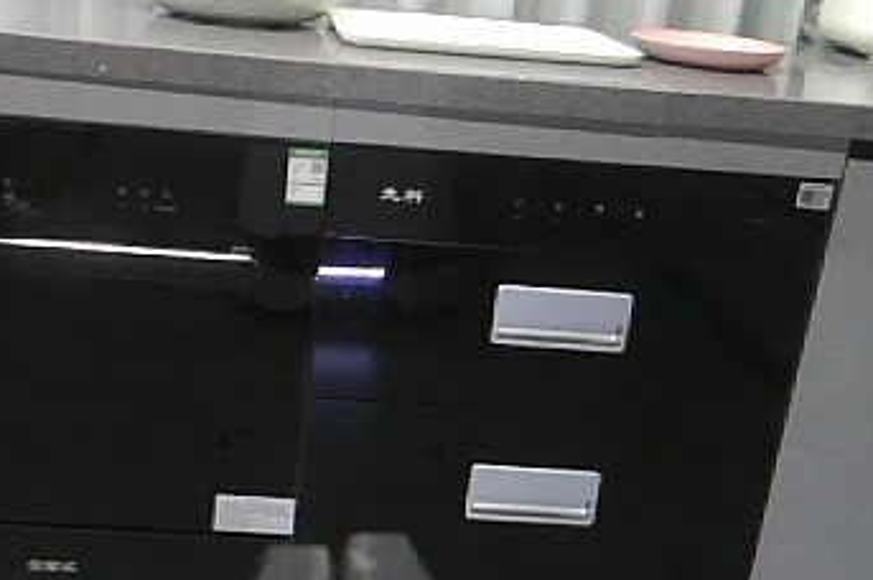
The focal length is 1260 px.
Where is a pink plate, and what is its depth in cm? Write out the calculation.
Location: (703, 49)
Edge pixels: (632, 40), (778, 59)
Span in pixels = √((778 - 632)² + (59 - 40)²) = 147 px
Physical span ≈ 17.7 cm
Distance from the camera = focal length × physical span / span in pixels = 1260 × 17.7 / 147 = 151.7 cm
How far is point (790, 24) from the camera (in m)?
2.02
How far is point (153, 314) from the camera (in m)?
1.45
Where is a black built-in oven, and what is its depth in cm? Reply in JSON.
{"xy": [110, 354], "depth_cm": 145.9}
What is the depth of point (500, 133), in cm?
139.7
